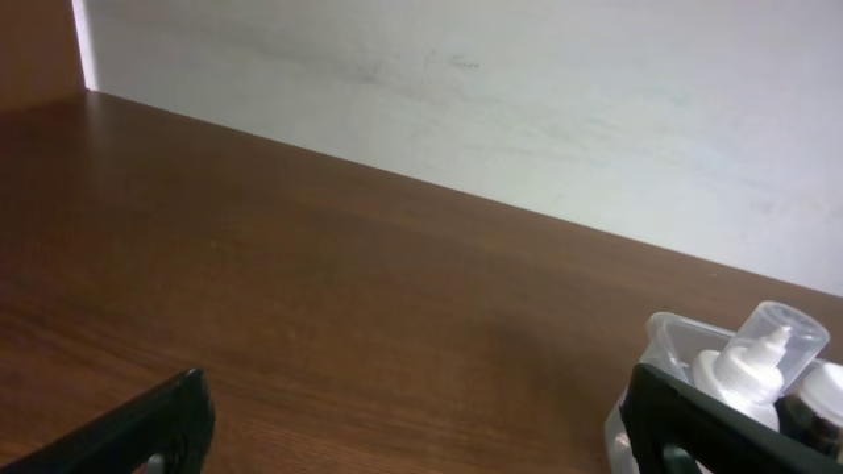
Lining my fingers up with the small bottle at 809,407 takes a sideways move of 21.7 centimeters right.
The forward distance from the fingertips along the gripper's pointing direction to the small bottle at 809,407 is 10.1 centimeters.
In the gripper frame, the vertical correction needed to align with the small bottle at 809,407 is 11.7 centimeters down.
